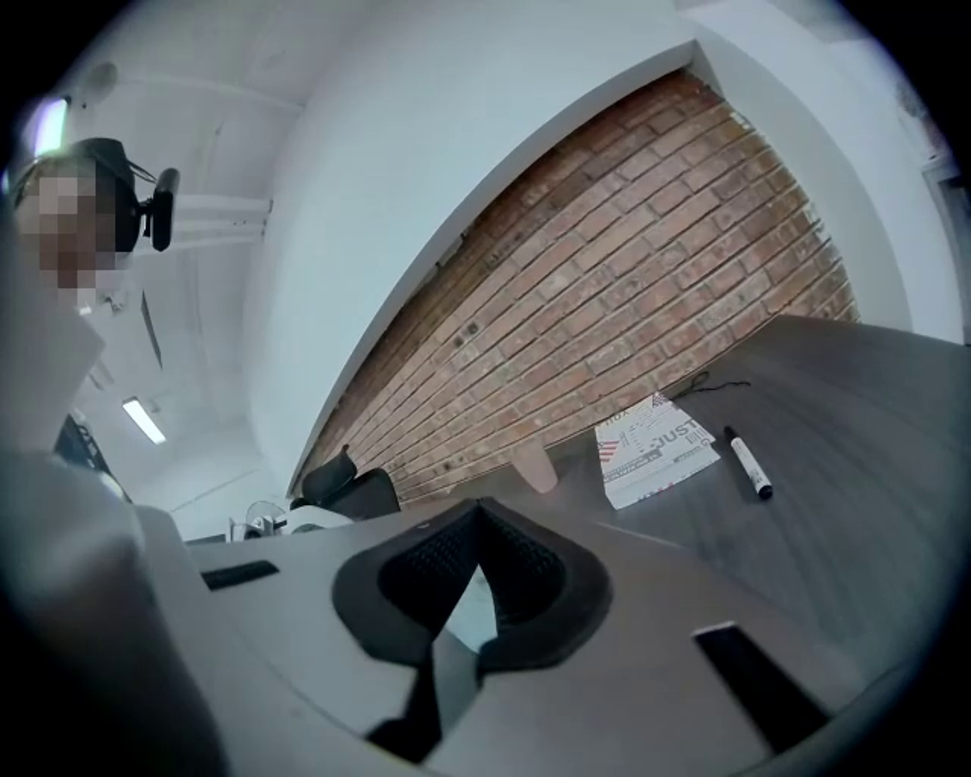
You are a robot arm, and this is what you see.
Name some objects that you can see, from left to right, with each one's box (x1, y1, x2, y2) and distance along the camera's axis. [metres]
- black office chair: [291, 445, 401, 521]; 0.839 m
- white cardboard box: [595, 393, 719, 510]; 0.311 m

